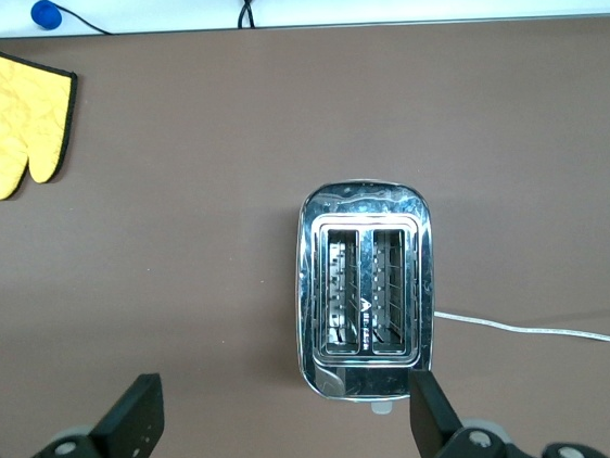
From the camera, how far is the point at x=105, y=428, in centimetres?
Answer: Approximately 11.6 centimetres.
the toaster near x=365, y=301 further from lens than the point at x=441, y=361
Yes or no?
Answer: No.
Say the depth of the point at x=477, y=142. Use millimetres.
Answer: Approximately 663 millimetres.
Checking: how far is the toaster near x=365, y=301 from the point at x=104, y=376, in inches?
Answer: Approximately 17.6 inches.
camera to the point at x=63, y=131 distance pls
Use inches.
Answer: Approximately 26.7 inches.
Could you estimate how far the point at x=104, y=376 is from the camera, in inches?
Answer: Approximately 25.8 inches.
